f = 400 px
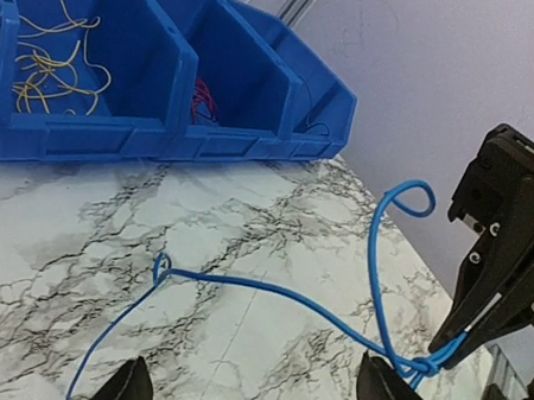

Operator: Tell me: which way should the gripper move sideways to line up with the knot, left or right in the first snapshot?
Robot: Left
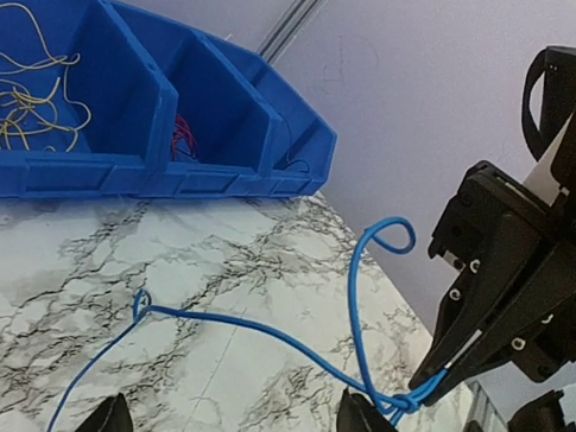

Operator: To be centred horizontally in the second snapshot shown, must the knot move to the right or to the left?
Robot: Right
